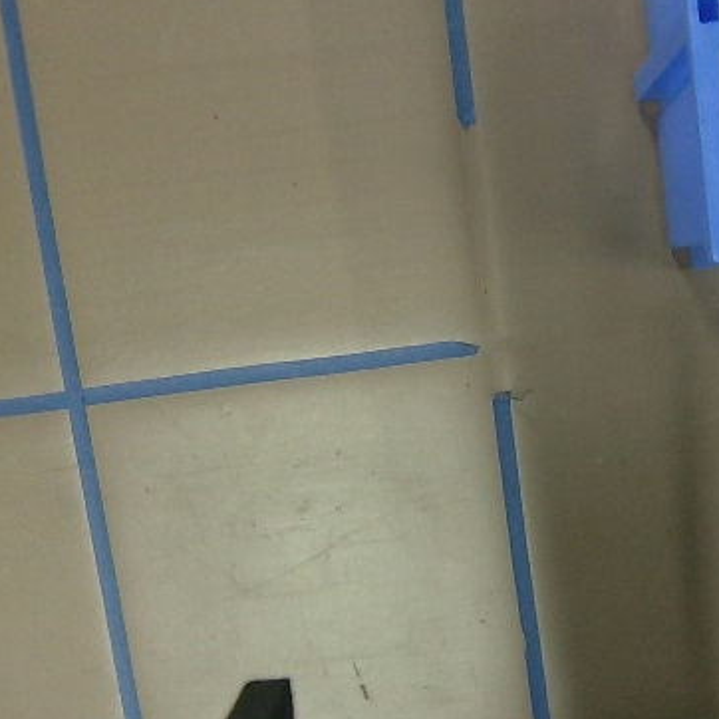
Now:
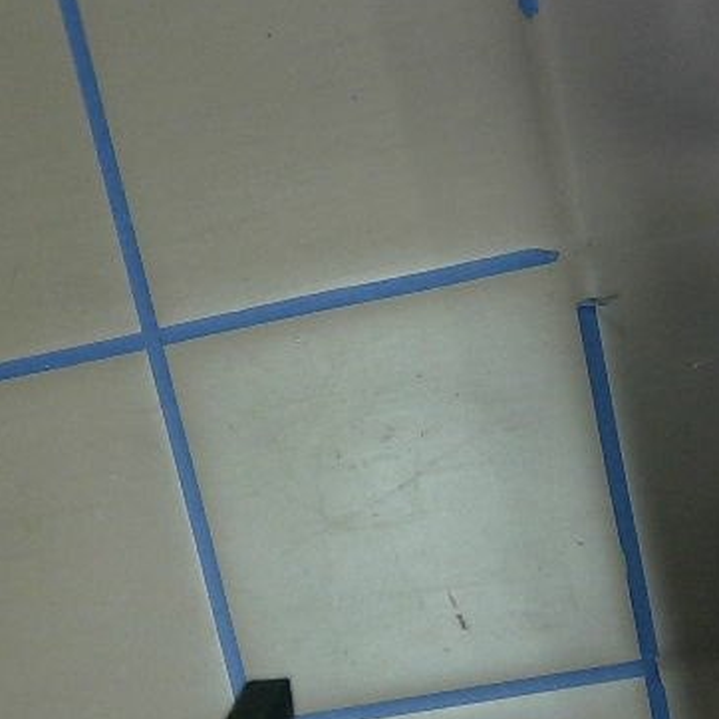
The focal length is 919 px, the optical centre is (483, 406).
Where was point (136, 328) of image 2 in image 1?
[59, 387]
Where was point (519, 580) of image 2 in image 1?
[422, 654]
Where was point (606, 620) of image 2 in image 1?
[502, 696]
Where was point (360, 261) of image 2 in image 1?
[289, 339]
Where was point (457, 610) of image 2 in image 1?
[361, 680]
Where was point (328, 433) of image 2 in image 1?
[245, 503]
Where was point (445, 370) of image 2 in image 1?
[365, 449]
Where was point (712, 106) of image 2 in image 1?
[628, 224]
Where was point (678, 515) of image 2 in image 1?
[575, 599]
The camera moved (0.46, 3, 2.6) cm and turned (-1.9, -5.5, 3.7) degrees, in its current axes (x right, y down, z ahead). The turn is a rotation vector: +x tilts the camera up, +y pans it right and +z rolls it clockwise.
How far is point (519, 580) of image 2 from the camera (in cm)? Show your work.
Match in image 1: (422, 654)
Lens distortion: small
Without the rotation = (422, 654) rotated by (1.9, 5.5, -3.7) degrees = (525, 622)
Shift in y = 622 - 580 = 42 px
Pixels from centre = 622 - 406 = 216 px
Depth = (focal length * move down - pixels from centre * move ahead) / shift = (919 * 3 - 216 * 2.6) / 42 = (2757 - 561.6) / 42 = 2195.4 / 42 = 52.3 cm
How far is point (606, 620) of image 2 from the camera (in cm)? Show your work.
Match in image 1: (502, 696)
Lens distortion: small
Without the rotation = (502, 696) rotated by (1.9, 5.5, -3.7) degrees = (608, 660)
Shift in y = 660 - 620 = 40 px
Pixels from centre = 660 - 406 = 254 px
Depth = (focal length * move down - pixels from centre * move ahead) / shift = (919 * 3 - 254 * 2.6) / 40 = (2757 - 660.4) / 40 = 2096.6 / 40 = 52.4 cm
